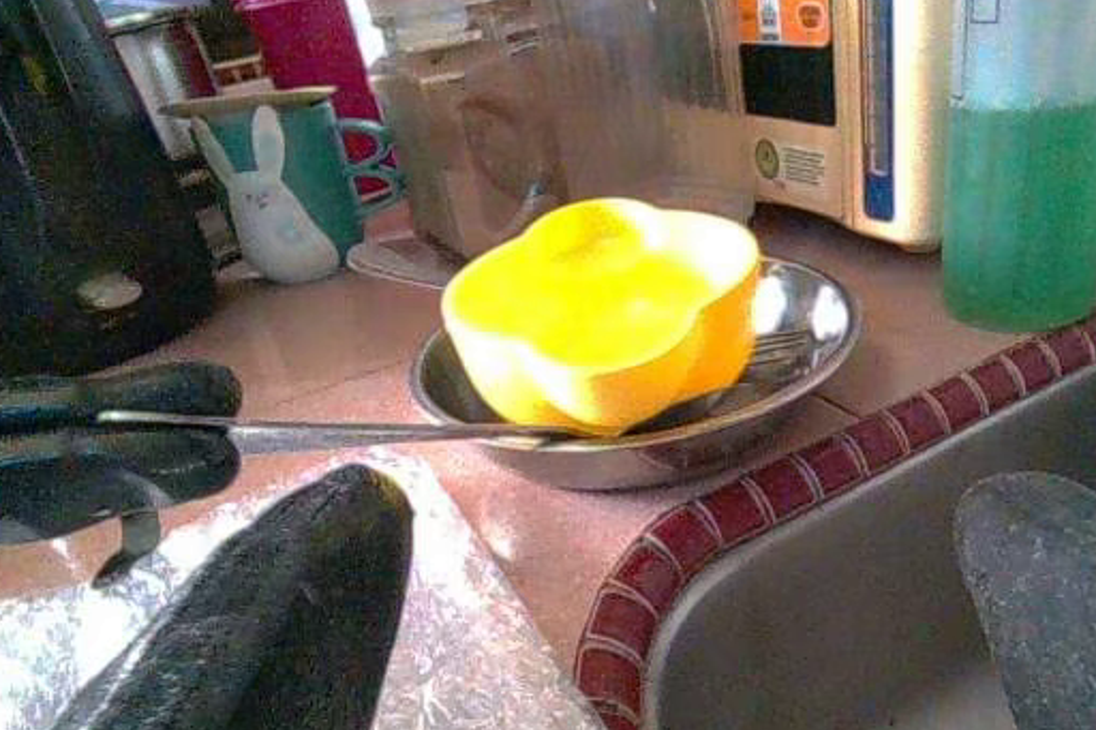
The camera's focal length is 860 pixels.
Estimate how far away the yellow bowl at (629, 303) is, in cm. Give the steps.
Actual span ≈ 10.4 cm
Opposite edges: (467, 374), (758, 247)
Apparent span = sqrt((758 - 467)^2 + (374 - 247)^2) = 318 px
Distance = focal length * actual span / apparent span = 860 * 10.4 / 318 = 28.1 cm
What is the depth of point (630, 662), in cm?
22.8
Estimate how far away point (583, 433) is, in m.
0.26
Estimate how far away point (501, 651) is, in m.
0.20
